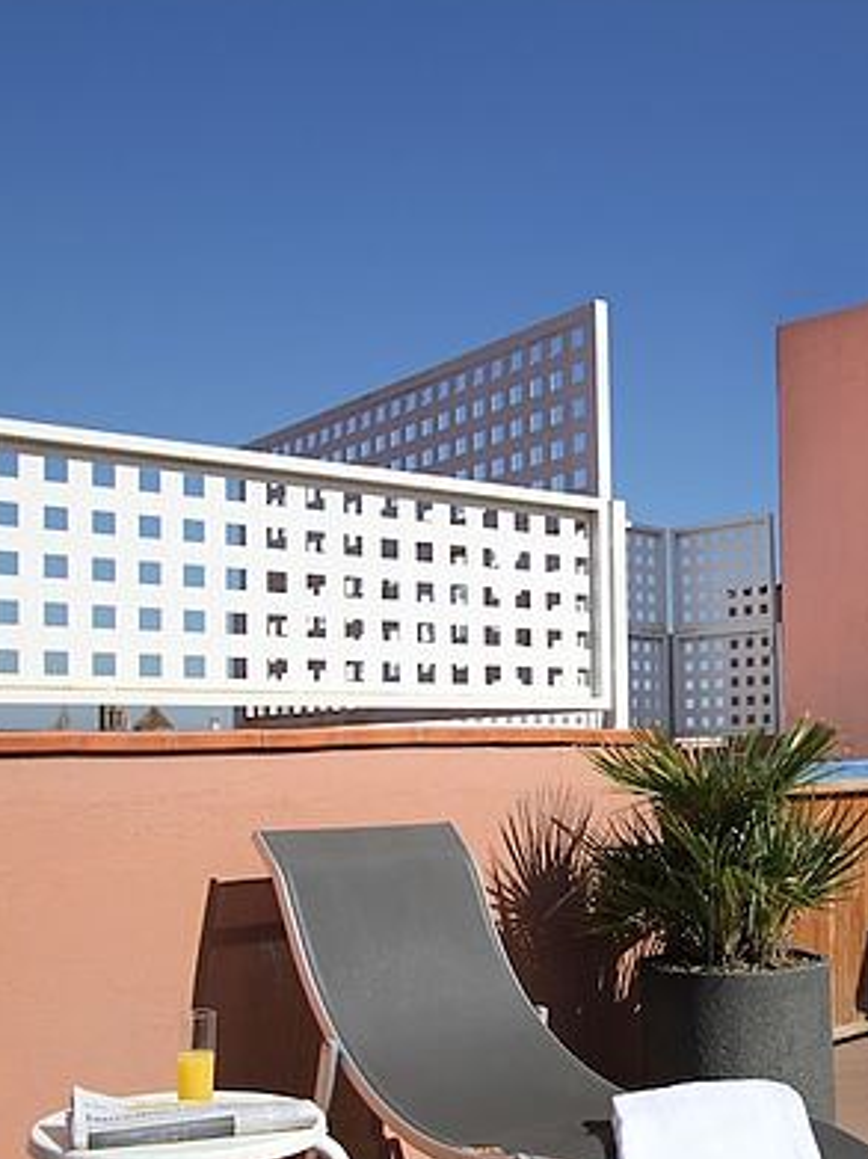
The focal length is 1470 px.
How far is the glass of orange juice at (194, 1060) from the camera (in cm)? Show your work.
Opposite edges: (198, 1007), (195, 1102)
True size: about 19.1 cm
Size in the image = sqrt((198 - 195)^2 + (1102 - 1007)^2) = 95 px
Depth = focal length * true size / size in the image = 1470 * 19.1 / 95 = 295.5 cm
